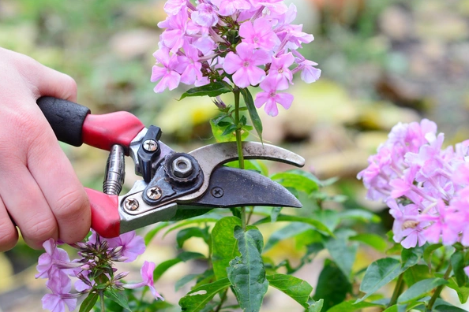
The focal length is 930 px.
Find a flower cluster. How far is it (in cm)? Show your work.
Location: (231, 37)
Opposite edges: (165, 10), (320, 70)
Apparent span = √((320 − 165)² + (70 − 10)²) = 166 px
Physical span ≈ 8.5 cm
Distance = focal length × physical span / apparent span = 930 × 8.5 / 166 = 47.6 cm
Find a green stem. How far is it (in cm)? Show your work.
Location: (238, 145)
Opposite edges: (235, 87), (245, 230)
Apparent span = √((245 − 235)² + (230 − 87)²) = 143 px
Physical span ≈ 7.8 cm
Distance = focal length × physical span / apparent span = 930 × 7.8 / 143 = 50.7 cm
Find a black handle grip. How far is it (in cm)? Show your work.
Location: (65, 118)
Opposite edges: (44, 96), (82, 142)
Apparent span = √((82 − 44)² + (142 − 96)²) = 60 px
Physical span ≈ 3.4 cm
Distance = focal length × physical span / apparent span = 930 × 3.4 / 60 = 52.7 cm
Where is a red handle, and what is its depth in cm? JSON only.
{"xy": [97, 211], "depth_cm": 49.0}
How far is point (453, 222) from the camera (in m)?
0.44
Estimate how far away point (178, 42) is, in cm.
47.8
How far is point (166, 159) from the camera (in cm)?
51.6
